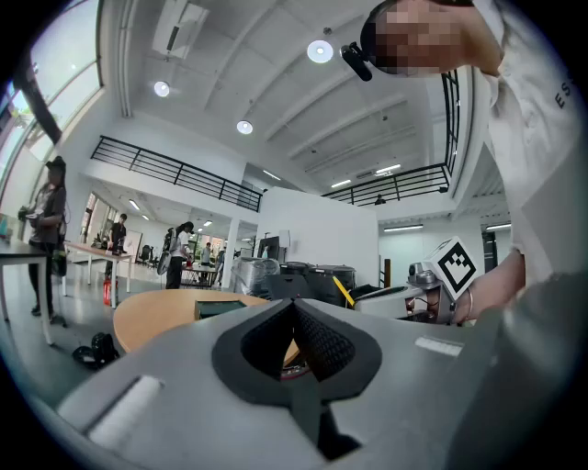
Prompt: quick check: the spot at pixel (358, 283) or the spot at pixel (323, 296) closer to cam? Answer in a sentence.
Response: Pretty sure it's the spot at pixel (323, 296).

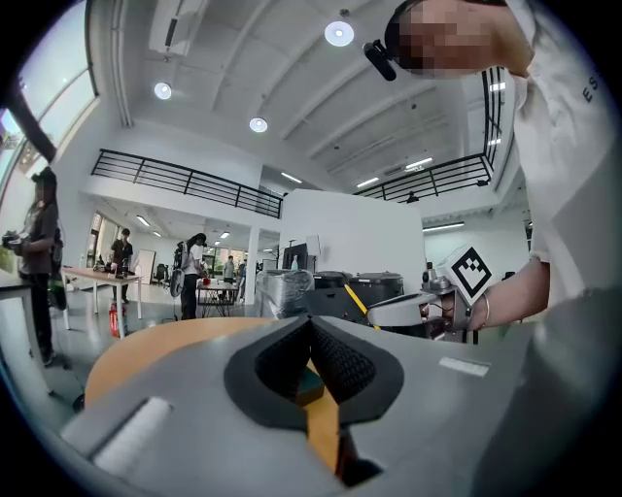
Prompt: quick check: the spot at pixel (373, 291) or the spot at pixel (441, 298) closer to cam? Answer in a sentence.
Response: Pretty sure it's the spot at pixel (441, 298).

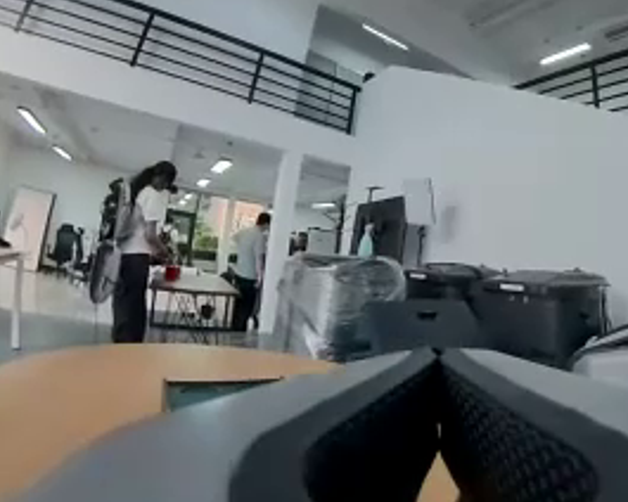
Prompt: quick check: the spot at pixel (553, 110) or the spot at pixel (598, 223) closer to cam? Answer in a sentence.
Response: Pretty sure it's the spot at pixel (598, 223).

